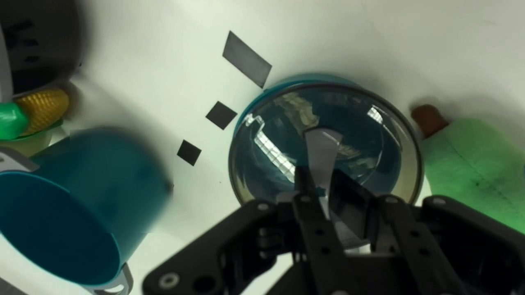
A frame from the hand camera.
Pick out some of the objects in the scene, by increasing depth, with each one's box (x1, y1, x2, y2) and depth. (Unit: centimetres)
1. green plush toy: [412, 105, 525, 234], 16.7 cm
2. black pot: [0, 0, 82, 102], 19.1 cm
3. light green bowl: [0, 119, 63, 157], 26.8 cm
4. teal pot: [0, 129, 170, 294], 30.6 cm

